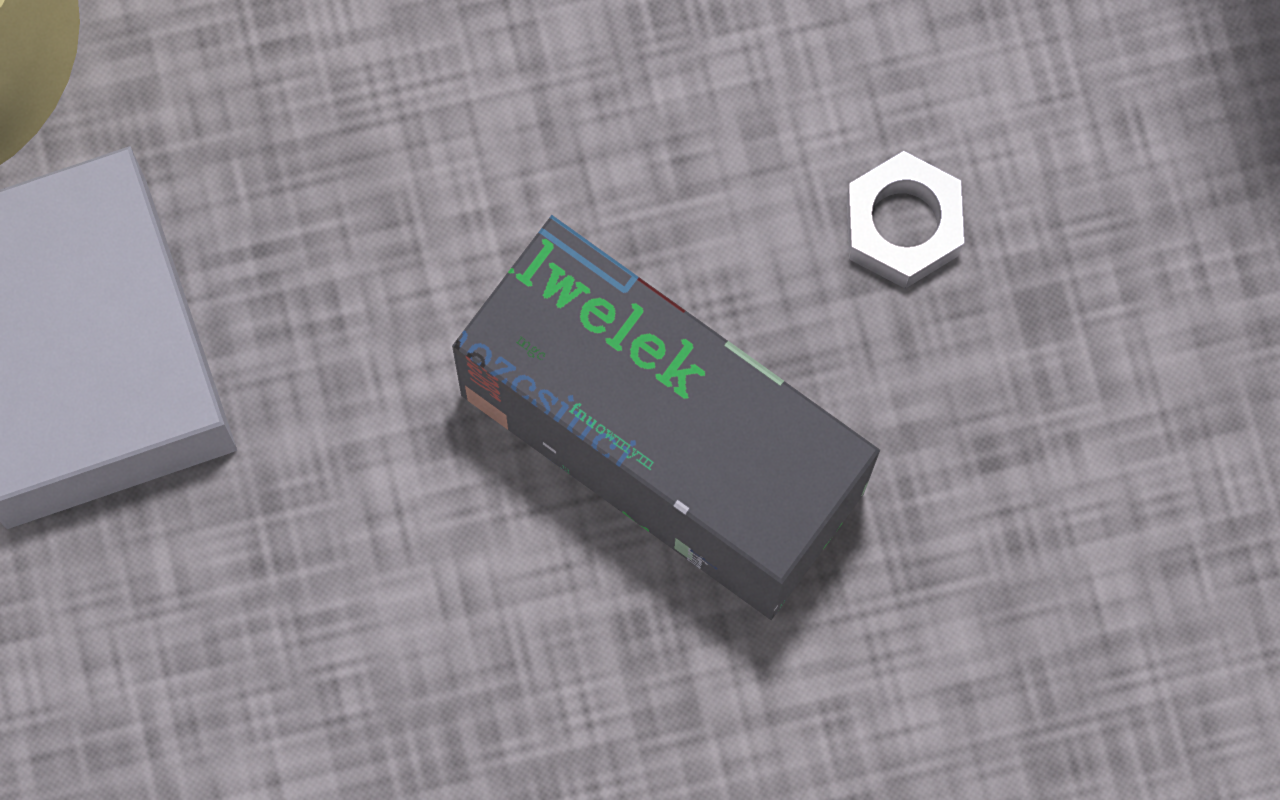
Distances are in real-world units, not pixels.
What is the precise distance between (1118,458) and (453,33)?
185 millimetres

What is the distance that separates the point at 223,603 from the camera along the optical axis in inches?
35.60

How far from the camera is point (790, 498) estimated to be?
2.794 ft

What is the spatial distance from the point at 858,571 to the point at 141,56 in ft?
0.682

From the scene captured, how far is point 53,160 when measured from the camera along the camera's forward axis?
3.032 feet

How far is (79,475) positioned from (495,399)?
0.094 metres

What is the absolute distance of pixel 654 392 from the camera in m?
0.856

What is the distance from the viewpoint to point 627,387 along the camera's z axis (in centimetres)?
85.6

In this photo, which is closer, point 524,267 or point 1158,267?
point 524,267

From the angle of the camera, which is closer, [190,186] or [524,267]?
[524,267]

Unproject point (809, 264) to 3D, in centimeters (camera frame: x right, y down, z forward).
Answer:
(4.0, -3.2, 92.1)

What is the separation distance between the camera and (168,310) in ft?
2.897

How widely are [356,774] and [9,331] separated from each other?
0.418 ft

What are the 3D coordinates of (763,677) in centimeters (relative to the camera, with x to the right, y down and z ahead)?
(2.8, 6.4, 90.2)

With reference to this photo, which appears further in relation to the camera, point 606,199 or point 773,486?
point 606,199

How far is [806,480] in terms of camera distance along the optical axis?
2.797 feet

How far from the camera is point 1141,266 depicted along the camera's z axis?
36.28 inches
